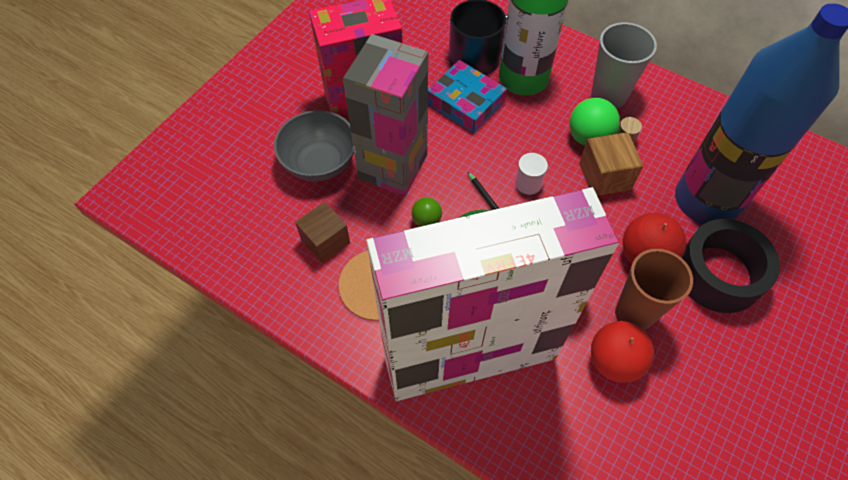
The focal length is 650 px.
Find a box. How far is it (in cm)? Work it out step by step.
Location: (466, 96)
Opposite edges: (439, 78), (493, 112)
Span in the image = √((493 - 439)² + (112 - 78)²) = 64 px
Real span ≈ 9.3 cm
Depth = focal length · real span / span in the image = 650 · 9.3 / 64 = 94.5 cm
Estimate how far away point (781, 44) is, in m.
0.647
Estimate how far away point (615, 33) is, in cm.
89.6
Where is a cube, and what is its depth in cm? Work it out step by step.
Location: (323, 232)
Opposite edges: (309, 212), (337, 251)
Span in the image = √((337 - 309)² + (251 - 212)²) = 48 px
Real span ≈ 6.0 cm
Depth = focal length · real span / span in the image = 650 · 6.0 / 48 = 81.2 cm
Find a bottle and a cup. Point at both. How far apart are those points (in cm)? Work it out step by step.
Bottle: at (764, 118), depth ≈ 67.5 cm
Cup: at (619, 72), depth ≈ 87.1 cm
Gap across the image ≈ 13.4 cm
Depth gap = 87.1 - 67.5 = 19.6 cm
Total distance = √(gap across the image² + depth gap²) = √(13.4² + 19.6²) = 23.7 cm
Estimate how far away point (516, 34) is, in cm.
87.1
